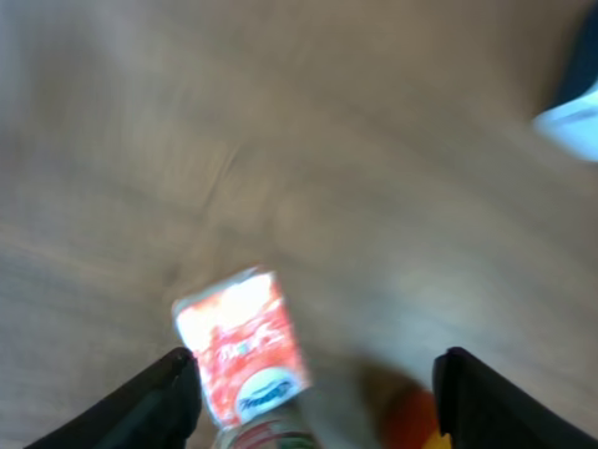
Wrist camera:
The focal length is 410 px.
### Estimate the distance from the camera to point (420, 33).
The camera's distance to point (420, 33) comes out to 10 inches.

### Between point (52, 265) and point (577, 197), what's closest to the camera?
Depth-wise, of point (52, 265) and point (577, 197), the nearer is point (52, 265).

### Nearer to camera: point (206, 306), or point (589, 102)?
Of point (206, 306) and point (589, 102), nearest the camera position is point (206, 306).

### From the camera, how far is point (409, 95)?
The camera depth at point (409, 95) is 10 inches.

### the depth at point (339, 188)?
From the viewpoint of this photo, point (339, 188) is 10 inches away.

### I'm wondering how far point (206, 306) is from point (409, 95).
Point (409, 95) and point (206, 306) sit about 7 inches from each other.

